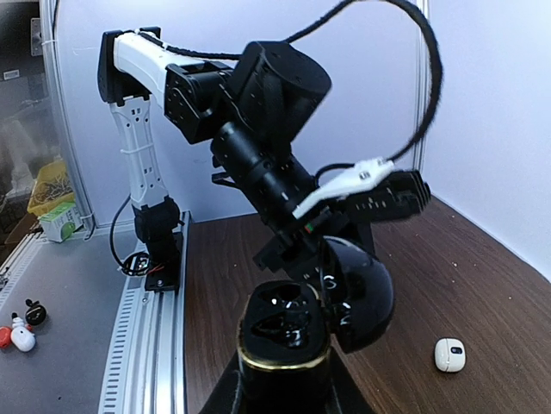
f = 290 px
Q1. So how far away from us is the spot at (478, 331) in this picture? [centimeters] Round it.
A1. 36

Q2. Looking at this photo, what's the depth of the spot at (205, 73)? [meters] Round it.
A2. 0.25

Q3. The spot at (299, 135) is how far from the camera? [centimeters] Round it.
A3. 77

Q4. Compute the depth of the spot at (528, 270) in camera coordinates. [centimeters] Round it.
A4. 46

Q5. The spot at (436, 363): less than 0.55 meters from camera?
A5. yes

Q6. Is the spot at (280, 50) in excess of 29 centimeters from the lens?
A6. no

